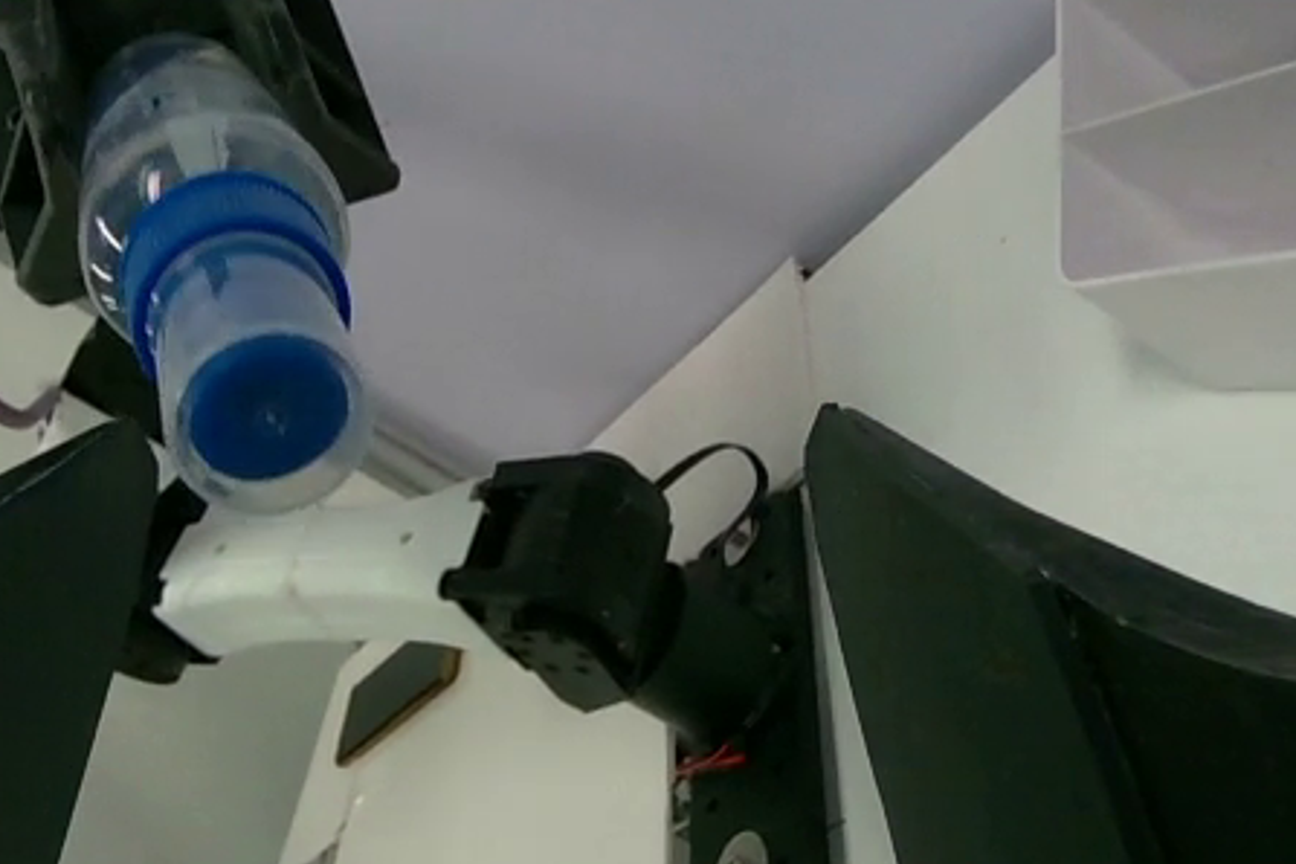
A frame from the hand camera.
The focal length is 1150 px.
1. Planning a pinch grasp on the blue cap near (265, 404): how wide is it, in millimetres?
13 mm
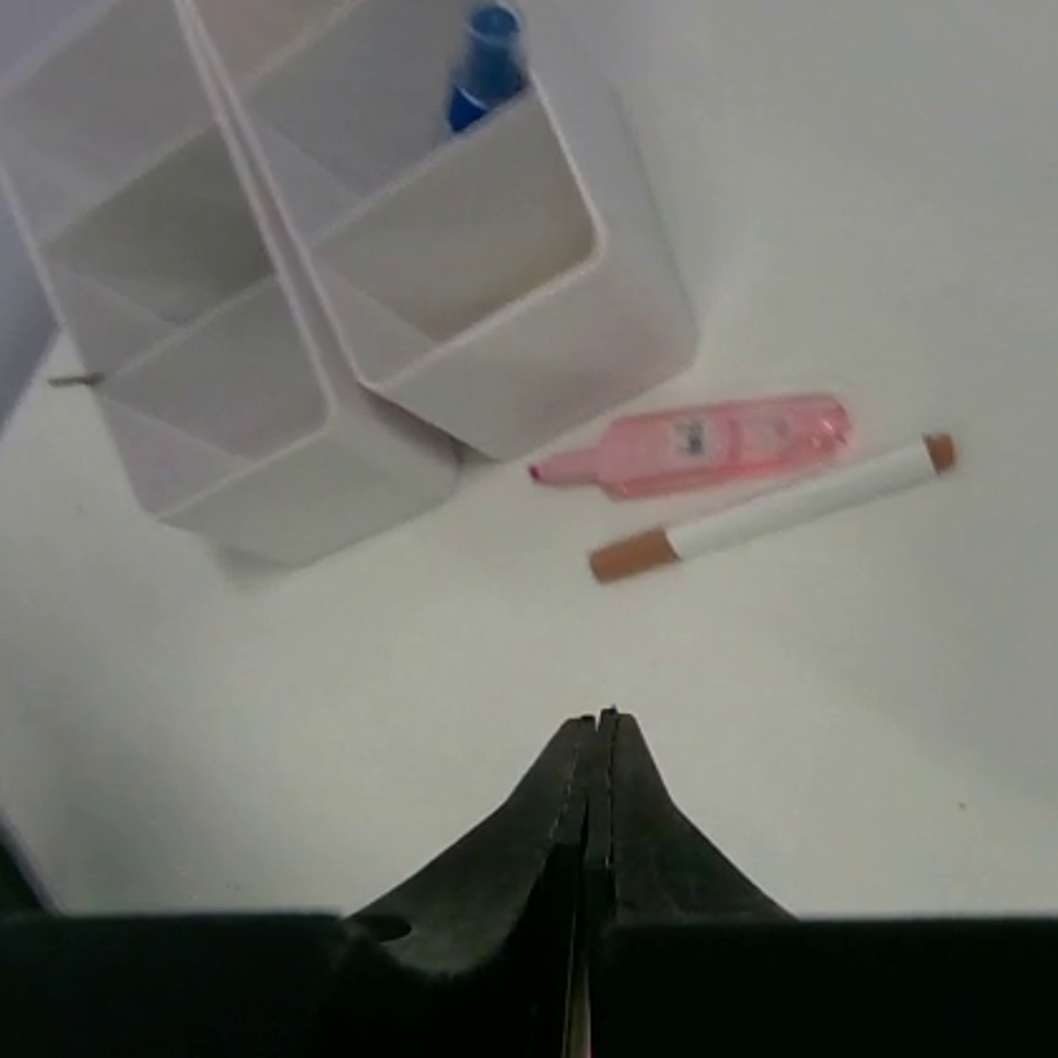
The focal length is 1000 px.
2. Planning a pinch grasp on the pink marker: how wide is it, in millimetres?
26 mm
